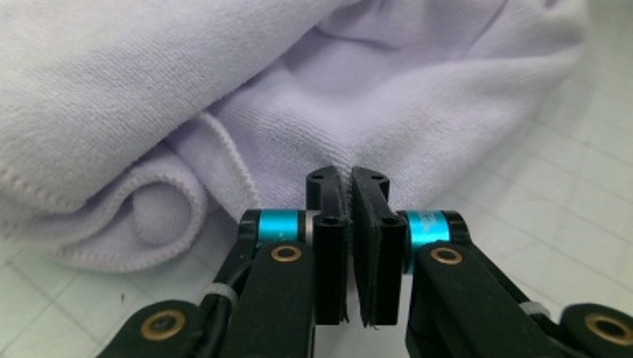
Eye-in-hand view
Q1. What's farther from the viewpoint: the point at (244, 63) or the point at (620, 79)? Return JSON.
A1. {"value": "point at (620, 79)"}

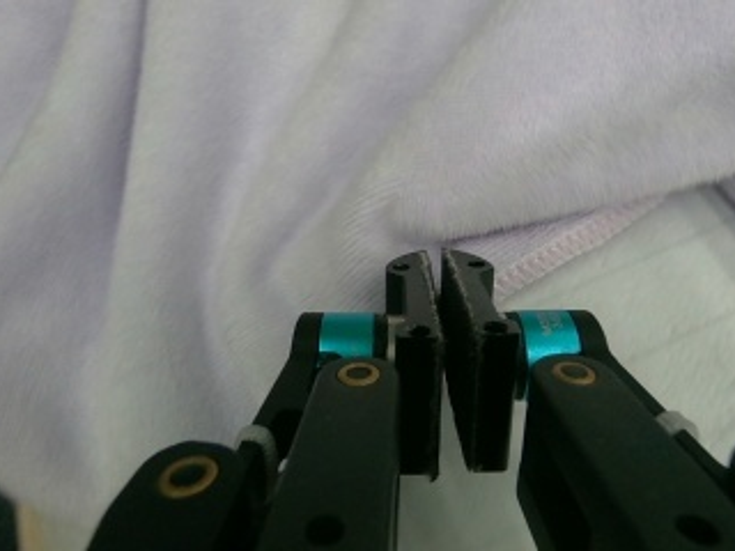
Q2. What's farther from the viewpoint: the point at (42, 79) or the point at (476, 168)? Return JSON.
A2. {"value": "point at (42, 79)"}

